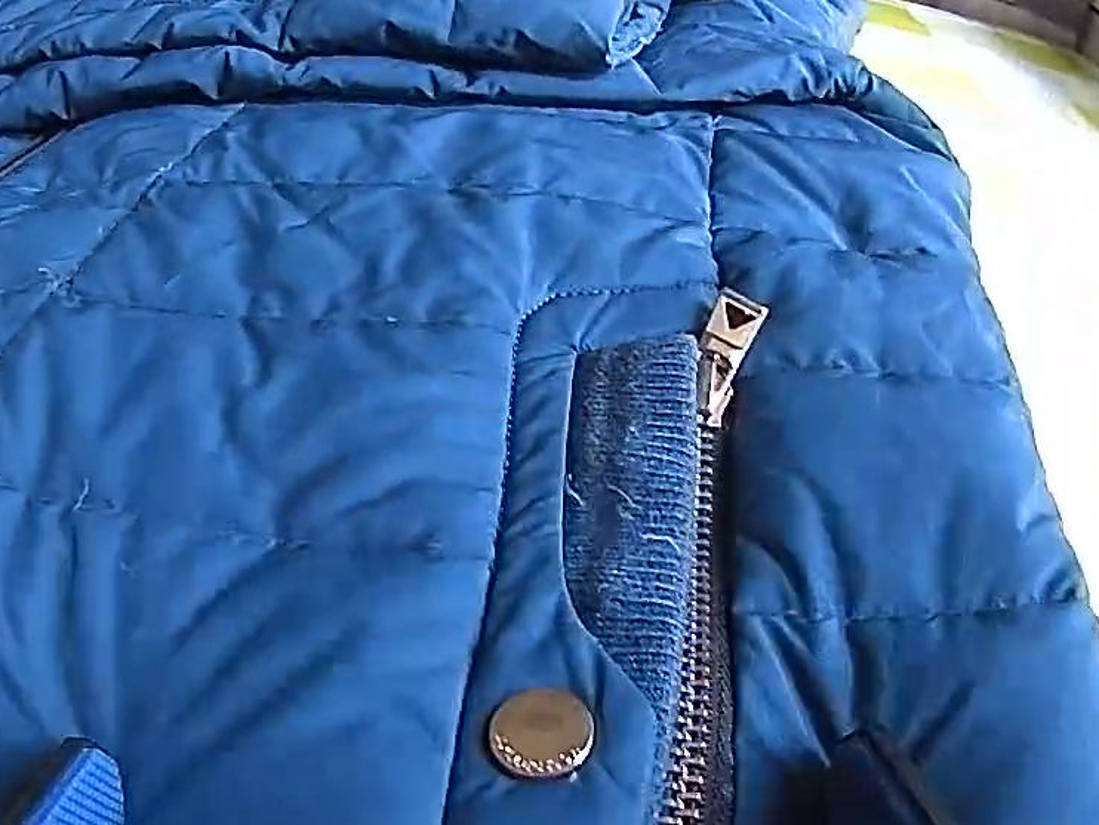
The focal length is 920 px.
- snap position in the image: (539, 735)
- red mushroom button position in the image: no red mushroom button in view
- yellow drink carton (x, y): not in view
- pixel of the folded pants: not in frame
